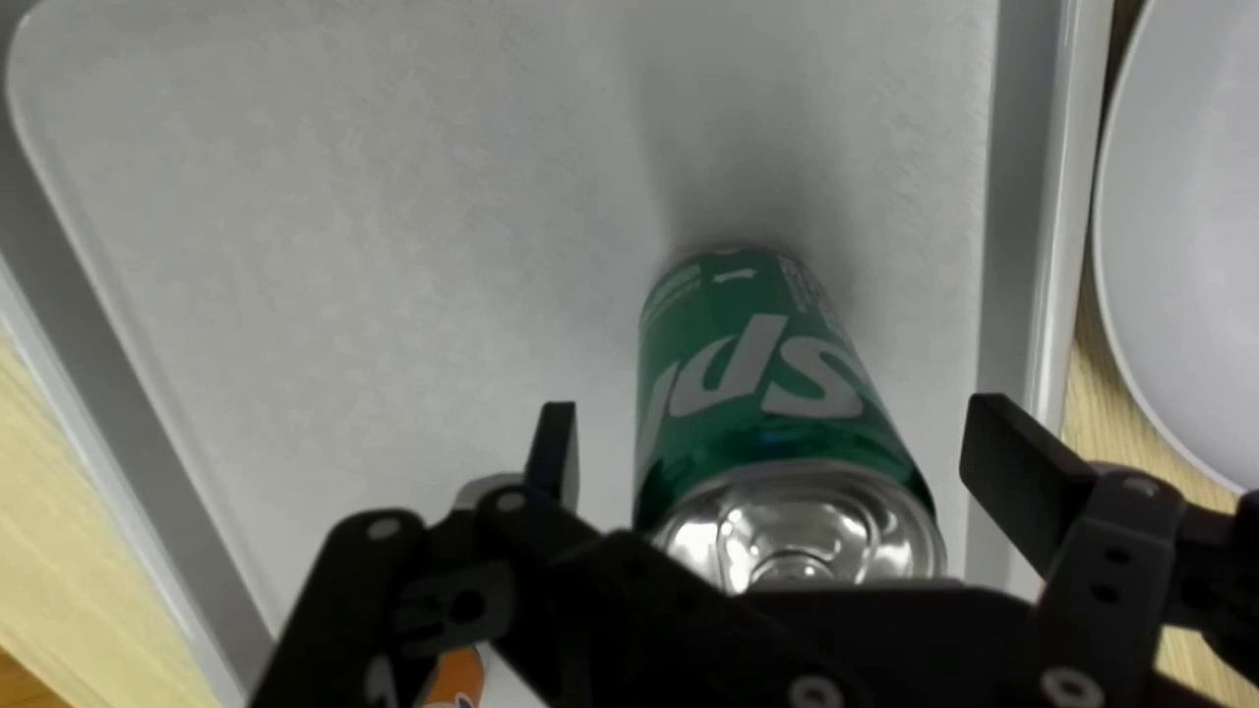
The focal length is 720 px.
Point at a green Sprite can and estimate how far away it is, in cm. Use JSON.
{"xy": [784, 498], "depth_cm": 11.9}
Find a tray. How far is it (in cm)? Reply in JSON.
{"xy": [356, 200], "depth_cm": 20.5}
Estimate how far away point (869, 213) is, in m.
0.203
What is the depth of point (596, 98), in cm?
19.1
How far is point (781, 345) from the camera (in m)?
0.147
